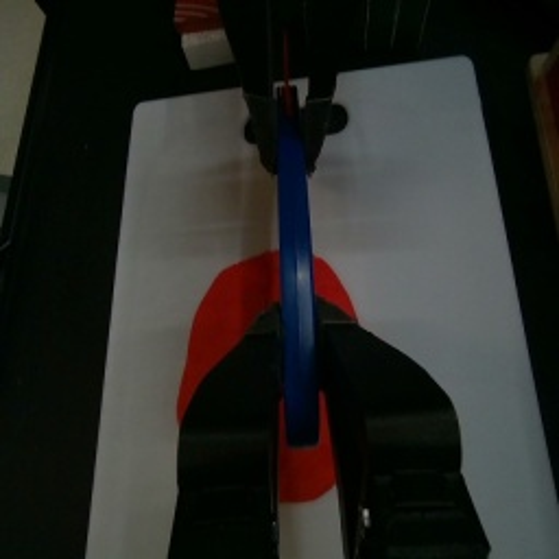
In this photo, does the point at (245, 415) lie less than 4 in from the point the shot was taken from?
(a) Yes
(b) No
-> (a) Yes
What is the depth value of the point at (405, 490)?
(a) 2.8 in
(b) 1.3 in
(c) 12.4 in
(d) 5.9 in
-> (a) 2.8 in
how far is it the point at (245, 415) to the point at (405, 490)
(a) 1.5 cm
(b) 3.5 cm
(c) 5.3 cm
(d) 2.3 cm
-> (b) 3.5 cm
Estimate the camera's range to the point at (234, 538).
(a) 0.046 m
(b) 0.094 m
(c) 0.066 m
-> (c) 0.066 m
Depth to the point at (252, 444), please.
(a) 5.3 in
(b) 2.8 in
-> (b) 2.8 in
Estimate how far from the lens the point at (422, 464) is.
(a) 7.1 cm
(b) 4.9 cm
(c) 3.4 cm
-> (a) 7.1 cm
